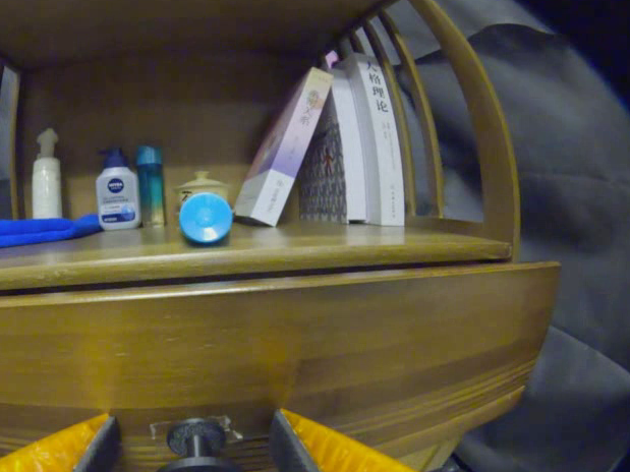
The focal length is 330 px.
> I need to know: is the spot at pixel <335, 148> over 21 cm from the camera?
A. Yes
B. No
A
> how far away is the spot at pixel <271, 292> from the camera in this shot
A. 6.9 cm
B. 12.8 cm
B
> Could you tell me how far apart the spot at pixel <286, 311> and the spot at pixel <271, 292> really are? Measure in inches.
0.5 in.
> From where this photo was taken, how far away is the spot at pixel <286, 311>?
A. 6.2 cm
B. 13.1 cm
B
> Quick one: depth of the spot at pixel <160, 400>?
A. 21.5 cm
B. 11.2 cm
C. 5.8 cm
B
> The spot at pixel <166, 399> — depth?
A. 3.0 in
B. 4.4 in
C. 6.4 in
B
